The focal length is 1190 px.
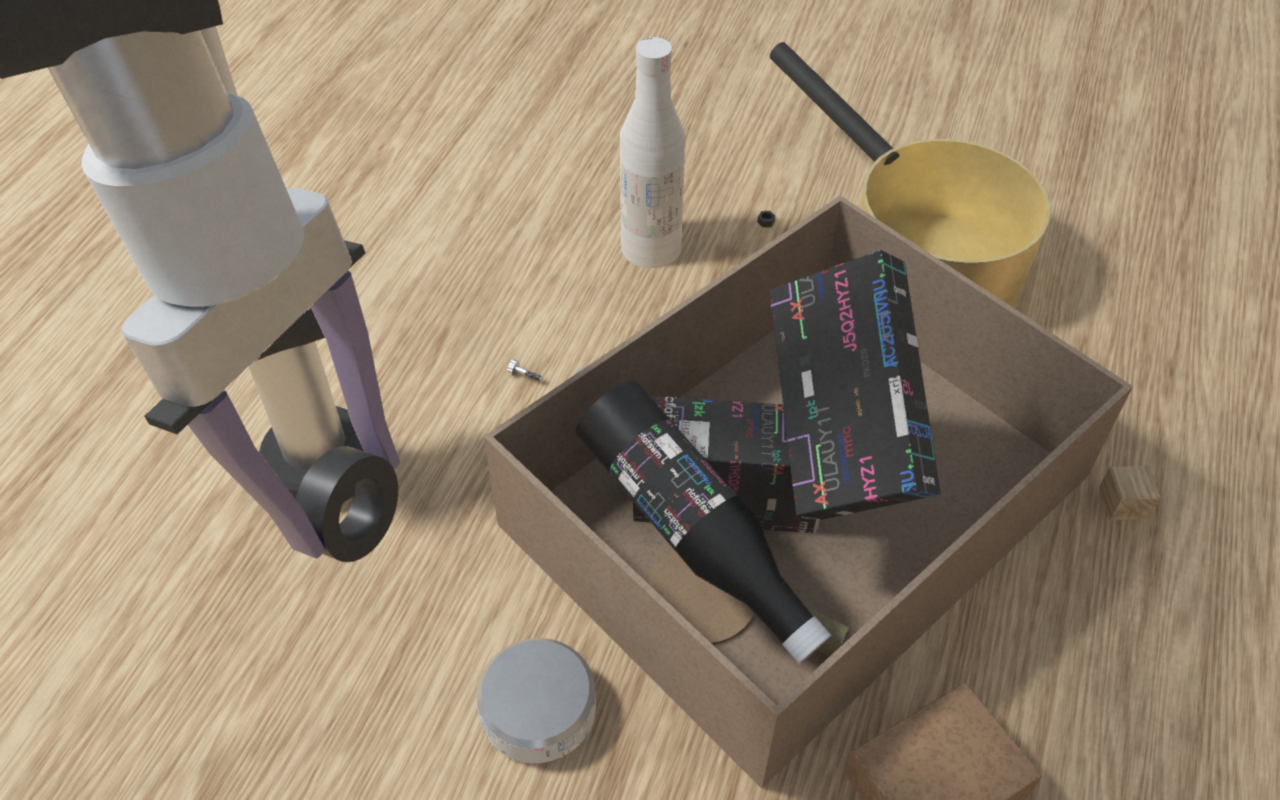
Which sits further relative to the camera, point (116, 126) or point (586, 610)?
point (586, 610)

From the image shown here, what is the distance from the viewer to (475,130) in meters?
1.30

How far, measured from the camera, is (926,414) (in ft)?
2.79

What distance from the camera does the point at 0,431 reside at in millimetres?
1041

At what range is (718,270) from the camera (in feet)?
3.83

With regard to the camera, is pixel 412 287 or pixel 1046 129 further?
pixel 1046 129

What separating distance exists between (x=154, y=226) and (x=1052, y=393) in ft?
2.48

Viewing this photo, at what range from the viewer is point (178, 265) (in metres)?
0.45

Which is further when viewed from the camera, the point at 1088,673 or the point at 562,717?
the point at 1088,673

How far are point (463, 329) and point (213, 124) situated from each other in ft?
2.25

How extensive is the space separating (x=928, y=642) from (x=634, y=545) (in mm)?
241

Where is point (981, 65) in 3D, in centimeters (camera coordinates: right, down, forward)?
(39.6, -38.8, 138.3)

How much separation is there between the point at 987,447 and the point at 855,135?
33.5 centimetres

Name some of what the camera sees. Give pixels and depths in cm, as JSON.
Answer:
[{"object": "bolt", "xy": [523, 371], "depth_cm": 107.3}, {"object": "bottle", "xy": [695, 511], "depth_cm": 83.1}]

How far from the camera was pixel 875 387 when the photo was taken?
0.84 meters

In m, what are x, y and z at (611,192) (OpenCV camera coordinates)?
(-0.030, -0.216, 1.241)

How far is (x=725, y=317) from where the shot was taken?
1.03m

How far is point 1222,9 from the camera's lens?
4.777 ft
